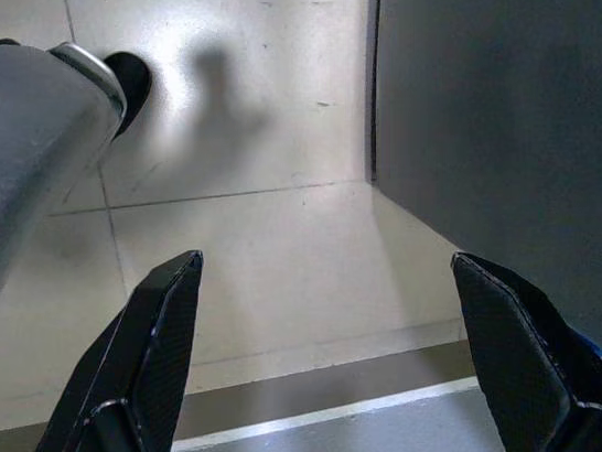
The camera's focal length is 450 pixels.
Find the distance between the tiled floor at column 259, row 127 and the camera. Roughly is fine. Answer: ~63cm
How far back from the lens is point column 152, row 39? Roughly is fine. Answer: ~56cm
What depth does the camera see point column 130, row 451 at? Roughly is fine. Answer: ~7cm
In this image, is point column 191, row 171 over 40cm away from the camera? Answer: Yes
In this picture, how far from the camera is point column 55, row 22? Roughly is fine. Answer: ~53cm
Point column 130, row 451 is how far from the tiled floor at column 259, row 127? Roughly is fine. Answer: ~59cm
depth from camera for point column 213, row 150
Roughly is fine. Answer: ~63cm
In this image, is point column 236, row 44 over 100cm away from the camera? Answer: No
